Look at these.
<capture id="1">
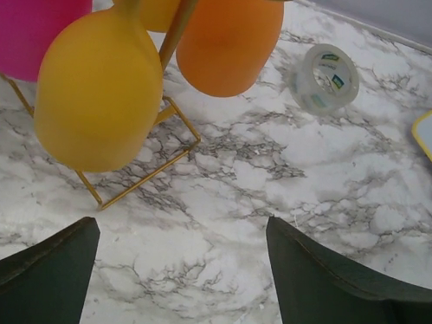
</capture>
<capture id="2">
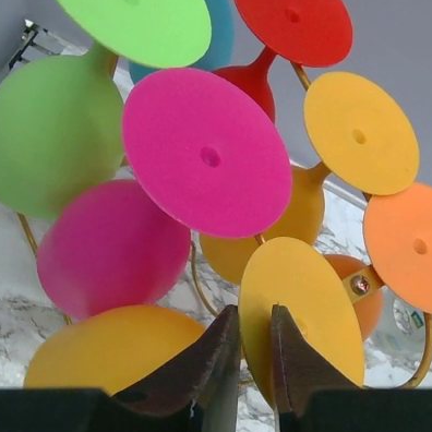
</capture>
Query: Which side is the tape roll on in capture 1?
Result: right
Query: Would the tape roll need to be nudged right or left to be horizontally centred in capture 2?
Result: left
